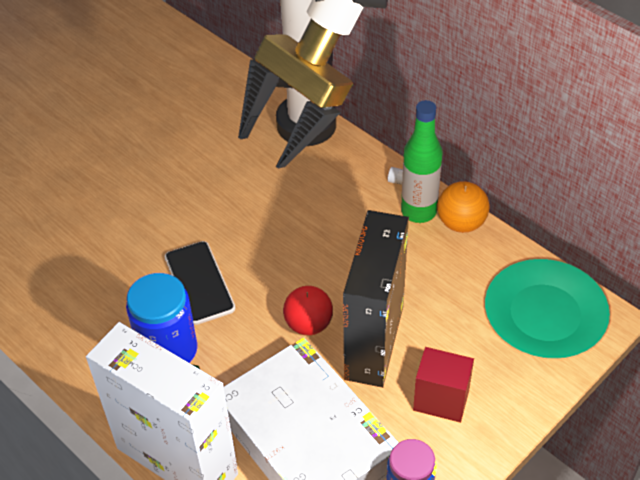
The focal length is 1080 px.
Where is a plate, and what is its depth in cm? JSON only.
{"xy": [547, 308], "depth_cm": 164.7}
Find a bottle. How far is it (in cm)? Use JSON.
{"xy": [422, 167], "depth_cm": 166.6}
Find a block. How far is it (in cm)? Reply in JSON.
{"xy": [443, 384], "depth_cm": 146.9}
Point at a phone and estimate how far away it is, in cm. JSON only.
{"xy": [201, 281], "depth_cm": 169.1}
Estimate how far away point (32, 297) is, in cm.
169.0
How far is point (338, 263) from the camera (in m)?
1.718
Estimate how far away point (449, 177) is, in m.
2.149
